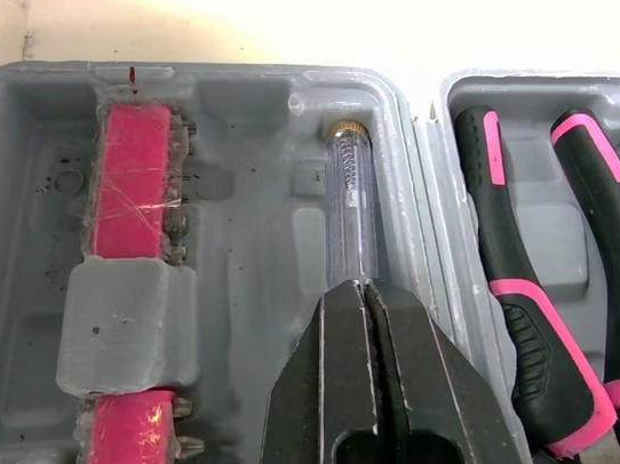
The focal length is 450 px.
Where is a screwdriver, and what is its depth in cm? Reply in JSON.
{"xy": [348, 212], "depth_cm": 12.3}
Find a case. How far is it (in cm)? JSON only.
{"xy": [22, 80], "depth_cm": 12.0}
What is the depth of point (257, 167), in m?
0.133
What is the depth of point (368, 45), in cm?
16.5
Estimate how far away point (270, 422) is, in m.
0.060
